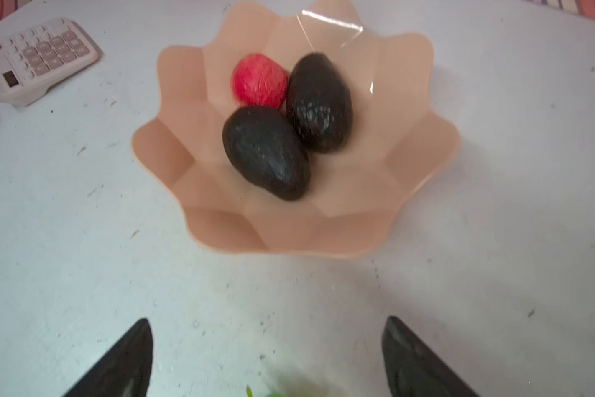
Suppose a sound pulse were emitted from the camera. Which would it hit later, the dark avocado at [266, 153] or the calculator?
the calculator

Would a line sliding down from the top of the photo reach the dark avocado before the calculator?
no

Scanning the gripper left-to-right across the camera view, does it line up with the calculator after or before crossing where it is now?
before

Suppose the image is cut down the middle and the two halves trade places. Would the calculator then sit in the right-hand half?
yes

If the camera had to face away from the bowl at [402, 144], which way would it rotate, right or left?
left

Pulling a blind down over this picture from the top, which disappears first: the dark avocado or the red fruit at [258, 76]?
the red fruit

